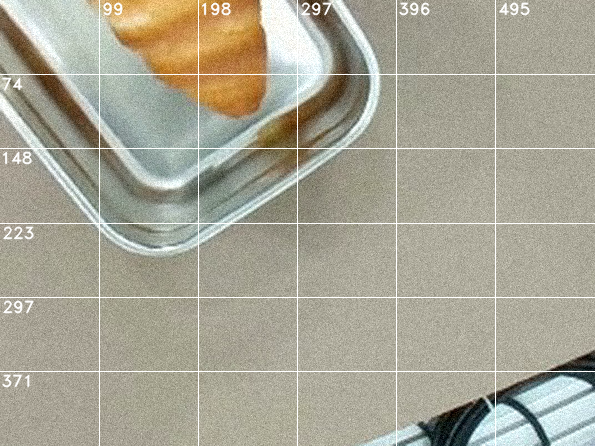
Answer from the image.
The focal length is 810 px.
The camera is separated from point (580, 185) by three hundred eighty millimetres.
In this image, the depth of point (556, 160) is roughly three hundred seventy-three millimetres.
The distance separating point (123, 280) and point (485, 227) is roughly one hundred seventy-six millimetres.
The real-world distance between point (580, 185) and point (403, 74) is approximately one hundred seven millimetres.
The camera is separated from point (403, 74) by three hundred fifty-three millimetres.
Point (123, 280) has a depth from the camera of three hundred seventy-eight millimetres.
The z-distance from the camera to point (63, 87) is three hundred forty-two millimetres.
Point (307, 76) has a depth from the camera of three hundred forty-eight millimetres.
